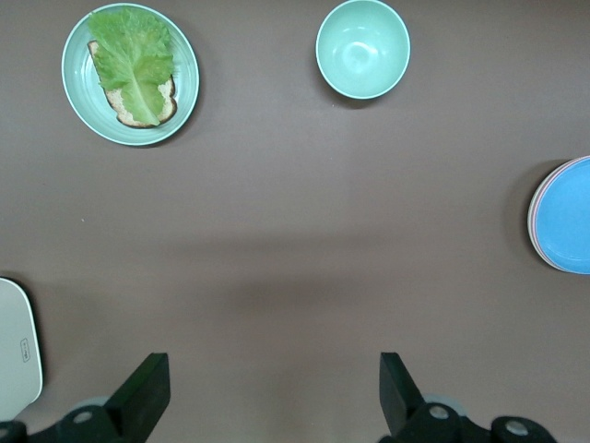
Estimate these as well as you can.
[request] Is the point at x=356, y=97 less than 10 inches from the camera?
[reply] no
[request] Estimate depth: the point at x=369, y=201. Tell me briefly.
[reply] 23.4 inches from the camera.
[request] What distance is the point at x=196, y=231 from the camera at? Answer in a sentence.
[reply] The point at x=196, y=231 sits about 23.4 inches away.
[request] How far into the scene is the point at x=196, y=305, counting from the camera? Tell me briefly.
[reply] Around 24.2 inches.
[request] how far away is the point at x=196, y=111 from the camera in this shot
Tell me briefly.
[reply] Close to 22.1 inches.
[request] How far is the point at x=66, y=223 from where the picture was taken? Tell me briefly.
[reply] Depth: 23.0 inches.
